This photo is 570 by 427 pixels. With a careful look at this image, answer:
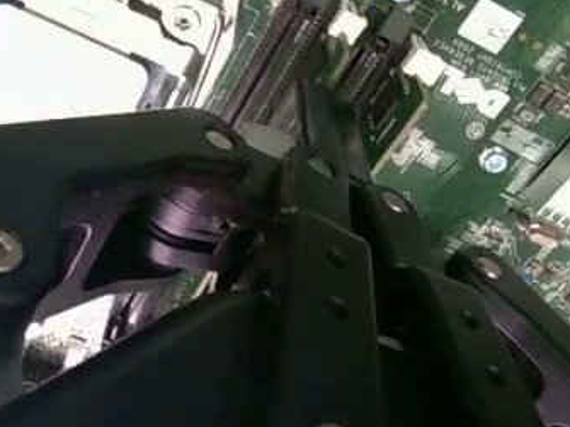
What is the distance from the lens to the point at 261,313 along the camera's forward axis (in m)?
0.088

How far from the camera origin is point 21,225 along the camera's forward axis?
2.99 inches

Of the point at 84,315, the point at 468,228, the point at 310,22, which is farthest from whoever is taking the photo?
the point at 84,315

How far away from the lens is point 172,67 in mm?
175

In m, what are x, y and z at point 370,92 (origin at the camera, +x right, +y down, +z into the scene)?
(0.023, -0.032, 0.178)

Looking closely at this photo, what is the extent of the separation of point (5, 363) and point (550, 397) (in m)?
0.079

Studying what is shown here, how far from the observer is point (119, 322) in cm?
23.4

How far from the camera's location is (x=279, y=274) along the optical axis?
0.293 ft

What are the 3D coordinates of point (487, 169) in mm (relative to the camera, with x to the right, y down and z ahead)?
(60, -13, 200)

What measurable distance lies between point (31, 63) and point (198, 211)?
3.53 inches

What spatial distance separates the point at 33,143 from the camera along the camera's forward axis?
89 millimetres

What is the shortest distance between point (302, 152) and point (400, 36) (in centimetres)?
4.8

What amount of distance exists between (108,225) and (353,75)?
0.095 metres

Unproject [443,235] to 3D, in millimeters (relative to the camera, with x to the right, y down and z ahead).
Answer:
(50, 7, 217)

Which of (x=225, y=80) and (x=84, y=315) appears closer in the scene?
(x=225, y=80)

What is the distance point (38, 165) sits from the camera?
8.6 cm

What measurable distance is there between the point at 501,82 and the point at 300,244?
0.373ft

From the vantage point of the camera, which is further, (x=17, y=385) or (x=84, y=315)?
(x=84, y=315)

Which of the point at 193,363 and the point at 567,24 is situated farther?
the point at 567,24

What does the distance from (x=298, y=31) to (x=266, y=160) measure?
0.063 m

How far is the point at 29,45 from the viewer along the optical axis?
169 millimetres

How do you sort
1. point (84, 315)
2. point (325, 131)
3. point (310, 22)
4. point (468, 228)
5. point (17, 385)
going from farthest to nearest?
point (84, 315), point (468, 228), point (310, 22), point (325, 131), point (17, 385)

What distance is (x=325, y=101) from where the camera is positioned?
15.2cm
